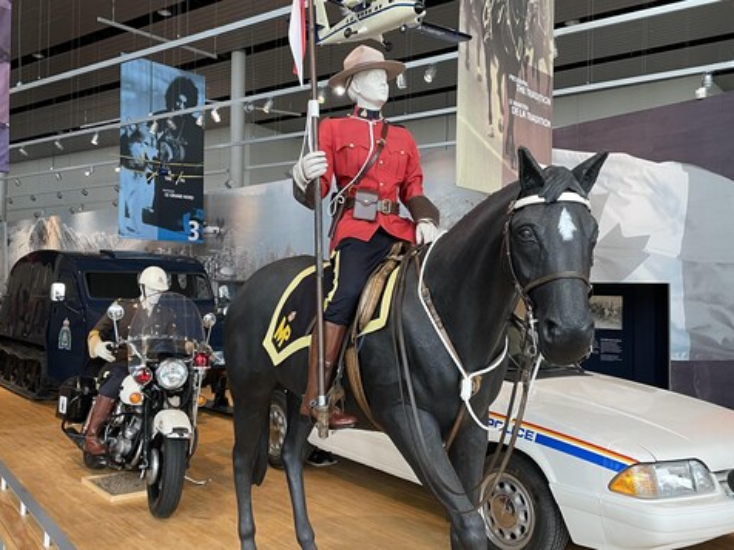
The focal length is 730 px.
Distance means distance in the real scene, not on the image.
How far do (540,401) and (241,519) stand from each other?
5.58ft

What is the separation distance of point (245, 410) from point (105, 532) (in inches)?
54.5

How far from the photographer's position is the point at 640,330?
7383 millimetres

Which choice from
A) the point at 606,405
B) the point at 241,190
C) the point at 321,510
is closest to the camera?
the point at 606,405

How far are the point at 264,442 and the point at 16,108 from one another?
19094 millimetres

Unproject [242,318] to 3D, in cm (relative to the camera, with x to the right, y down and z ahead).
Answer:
(-60, 21, 352)

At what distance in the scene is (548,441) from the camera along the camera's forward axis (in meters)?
3.62

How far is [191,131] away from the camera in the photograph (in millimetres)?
11750

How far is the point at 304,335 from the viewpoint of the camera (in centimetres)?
291

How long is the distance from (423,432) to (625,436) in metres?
1.55

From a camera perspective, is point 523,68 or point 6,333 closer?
point 523,68

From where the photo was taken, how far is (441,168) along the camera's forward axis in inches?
363

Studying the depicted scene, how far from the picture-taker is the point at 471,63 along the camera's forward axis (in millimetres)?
4479

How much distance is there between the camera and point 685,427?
11.9 feet

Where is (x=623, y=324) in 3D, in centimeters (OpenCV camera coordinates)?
(269, 52, 753)

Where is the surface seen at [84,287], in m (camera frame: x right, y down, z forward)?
(-2.97, 0.13, 7.73)

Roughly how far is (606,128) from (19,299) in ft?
23.5

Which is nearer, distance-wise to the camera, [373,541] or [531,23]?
[373,541]

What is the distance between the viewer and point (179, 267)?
828 cm

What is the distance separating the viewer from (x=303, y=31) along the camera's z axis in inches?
113

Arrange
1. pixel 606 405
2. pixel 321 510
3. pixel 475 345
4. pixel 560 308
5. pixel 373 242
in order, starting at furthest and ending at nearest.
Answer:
pixel 321 510 > pixel 606 405 > pixel 373 242 > pixel 475 345 > pixel 560 308

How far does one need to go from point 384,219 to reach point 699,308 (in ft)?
14.8

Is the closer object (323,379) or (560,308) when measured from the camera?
(560,308)
